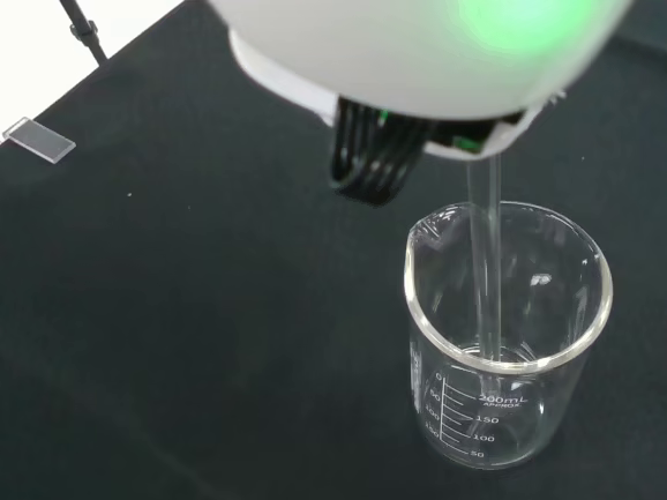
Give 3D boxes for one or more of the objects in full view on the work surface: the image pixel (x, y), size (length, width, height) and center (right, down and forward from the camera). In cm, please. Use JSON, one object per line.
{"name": "clear glass beaker", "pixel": [556, 288], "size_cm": [6.6, 6.5, 9.9], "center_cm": [6.2, 4.0, 26.8]}

